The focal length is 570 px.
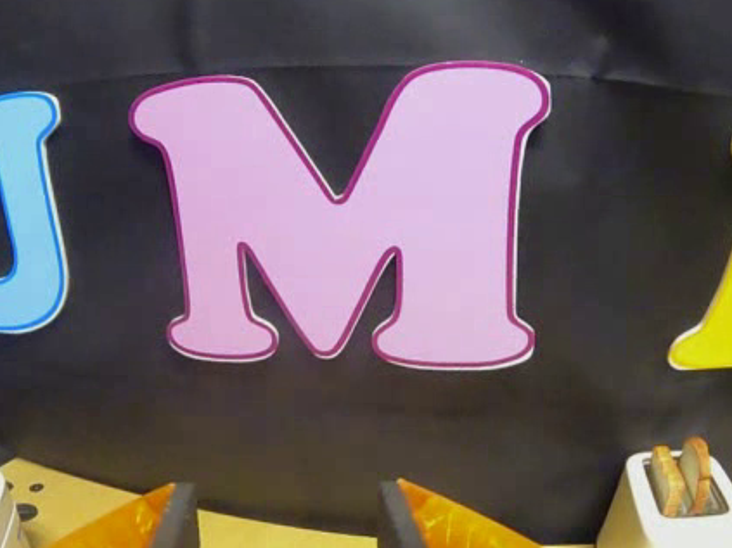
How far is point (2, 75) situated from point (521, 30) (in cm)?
51.1

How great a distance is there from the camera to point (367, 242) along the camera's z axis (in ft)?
1.575

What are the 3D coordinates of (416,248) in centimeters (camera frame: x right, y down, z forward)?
(4.4, -2.5, 47.8)

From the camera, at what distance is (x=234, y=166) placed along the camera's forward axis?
46.1 cm

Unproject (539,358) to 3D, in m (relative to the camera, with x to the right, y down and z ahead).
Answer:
(0.172, 0.094, 0.522)

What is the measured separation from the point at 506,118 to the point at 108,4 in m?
0.383

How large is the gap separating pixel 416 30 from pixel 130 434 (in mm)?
625

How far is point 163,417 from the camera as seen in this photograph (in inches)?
24.23

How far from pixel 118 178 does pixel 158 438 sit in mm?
380

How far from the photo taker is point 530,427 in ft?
1.854

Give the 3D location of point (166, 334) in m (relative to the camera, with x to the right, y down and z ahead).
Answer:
(-0.207, 0.074, 0.549)

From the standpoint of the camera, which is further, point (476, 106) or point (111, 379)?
point (111, 379)

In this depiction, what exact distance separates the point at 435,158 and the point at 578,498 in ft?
1.662

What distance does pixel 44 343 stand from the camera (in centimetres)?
58.1

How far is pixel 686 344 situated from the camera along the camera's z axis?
0.498 m

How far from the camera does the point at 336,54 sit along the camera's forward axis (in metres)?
0.426

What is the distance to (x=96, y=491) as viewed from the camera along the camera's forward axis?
29.63 inches

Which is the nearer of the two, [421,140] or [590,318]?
[421,140]

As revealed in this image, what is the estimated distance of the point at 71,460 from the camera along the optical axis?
71.5 cm

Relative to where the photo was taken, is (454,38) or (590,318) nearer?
(454,38)

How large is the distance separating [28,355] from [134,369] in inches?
6.30
